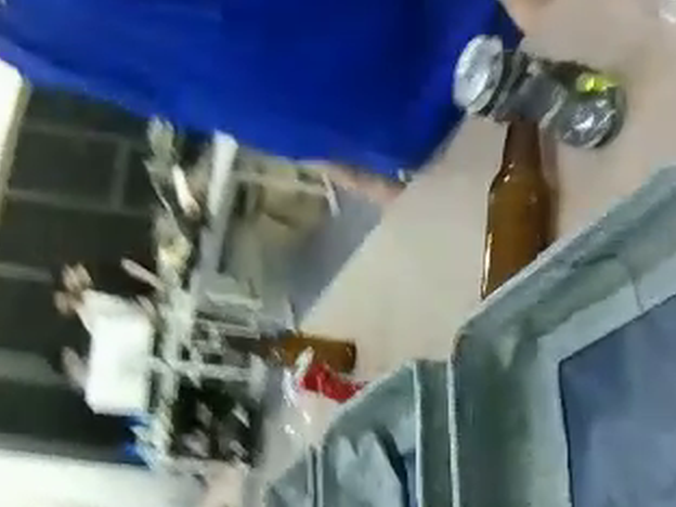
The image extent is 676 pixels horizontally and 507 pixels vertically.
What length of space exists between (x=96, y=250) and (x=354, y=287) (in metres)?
4.804

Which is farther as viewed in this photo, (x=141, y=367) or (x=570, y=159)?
(x=141, y=367)

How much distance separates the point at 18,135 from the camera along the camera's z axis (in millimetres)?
5451

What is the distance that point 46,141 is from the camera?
217.20 inches

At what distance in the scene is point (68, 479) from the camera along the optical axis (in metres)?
5.523

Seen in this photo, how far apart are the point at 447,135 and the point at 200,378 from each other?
14.514ft

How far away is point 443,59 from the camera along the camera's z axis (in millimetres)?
873

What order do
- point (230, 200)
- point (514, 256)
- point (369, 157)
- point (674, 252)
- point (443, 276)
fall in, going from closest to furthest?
point (674, 252), point (514, 256), point (443, 276), point (369, 157), point (230, 200)

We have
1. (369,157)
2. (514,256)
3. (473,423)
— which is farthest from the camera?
(369,157)

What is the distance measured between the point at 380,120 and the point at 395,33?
0.345 feet

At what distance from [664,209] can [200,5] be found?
56.7cm

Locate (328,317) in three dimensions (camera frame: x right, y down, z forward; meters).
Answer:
(-0.016, 0.104, 1.279)

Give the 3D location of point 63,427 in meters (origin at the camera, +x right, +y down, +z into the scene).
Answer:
(-2.135, 1.310, 5.722)

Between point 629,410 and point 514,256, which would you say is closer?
point 629,410

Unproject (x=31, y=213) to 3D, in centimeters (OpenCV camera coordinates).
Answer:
(-226.1, -33.3, 551.1)

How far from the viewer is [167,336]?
4.968 metres

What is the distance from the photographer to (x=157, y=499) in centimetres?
561.8

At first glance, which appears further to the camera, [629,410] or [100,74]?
[100,74]

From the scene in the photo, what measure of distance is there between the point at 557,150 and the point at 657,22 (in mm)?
153

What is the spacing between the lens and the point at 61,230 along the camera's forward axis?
5.567 m

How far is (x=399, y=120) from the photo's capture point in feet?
2.997

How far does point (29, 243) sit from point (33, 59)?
5039mm

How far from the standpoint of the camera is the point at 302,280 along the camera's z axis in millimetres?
4475
